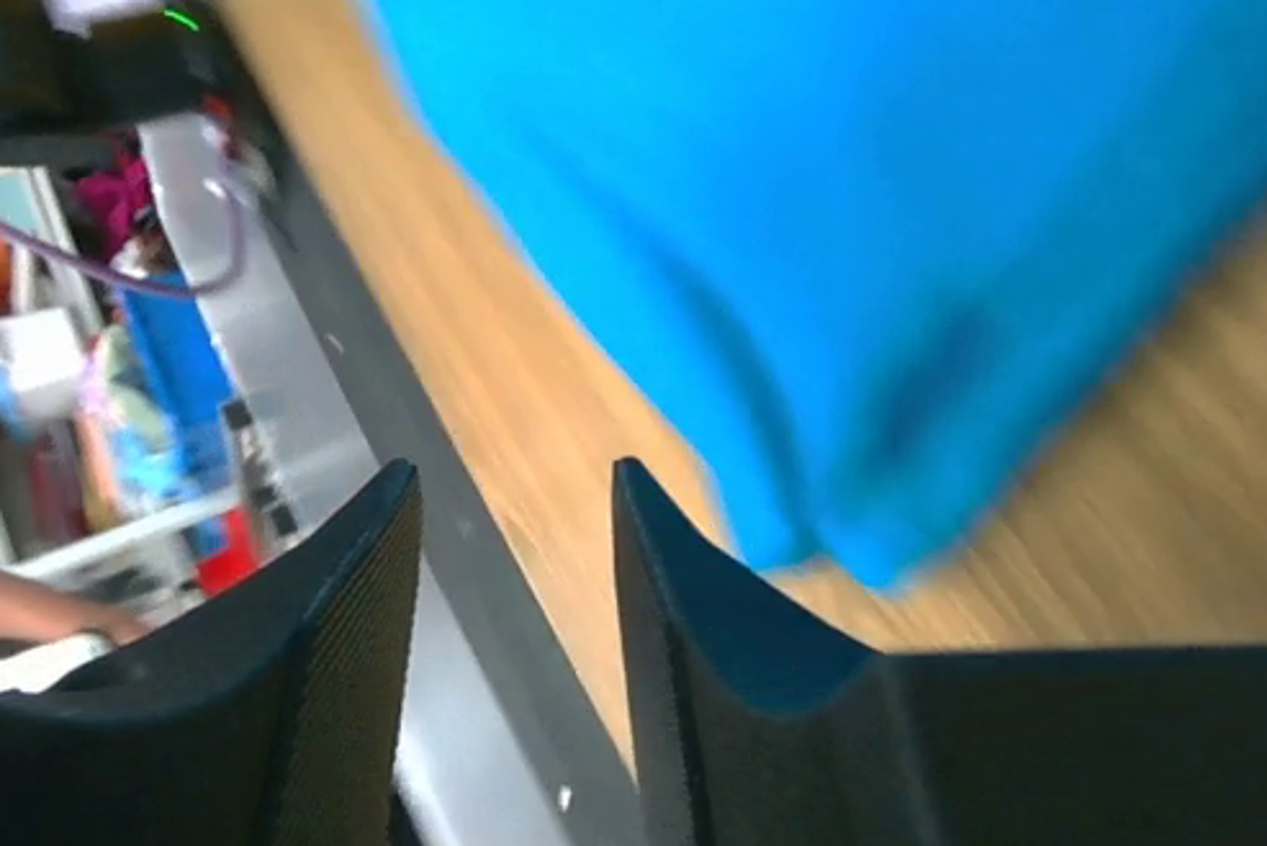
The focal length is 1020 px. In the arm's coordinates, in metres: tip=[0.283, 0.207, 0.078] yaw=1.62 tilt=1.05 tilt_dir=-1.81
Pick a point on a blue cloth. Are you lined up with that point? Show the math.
Blue cloth: pixel (867, 60)
Where the gripper would land if it went straight down: (820, 351)
Gap right in the image ≈ -0.002 m
Gap up in the image ≈ 0.050 m
Image right, in the arm's axes = (cos(yaw), sin(yaw)) = (cos(1.62), sin(1.62)) = (-0.049, 0.999)
Image up, in the arm's axes = (-sin(yaw), cos(yaw)) = (-0.999, -0.049)
Move = gap right · image right + gap up · image up = -0.002 · (-0.049, 0.999) + 0.050 · (-0.999, -0.049) = (-0.050, -0.004) m
New position = tip + move = (0.283, 0.207) + (-0.050, -0.004) = (0.233, 0.203) m
Distance to move = √((-0.050)² + (-0.004)²) = 0.050 m
Lined up (within 0.02 m)? 0.050 ≥ 0.02, so no
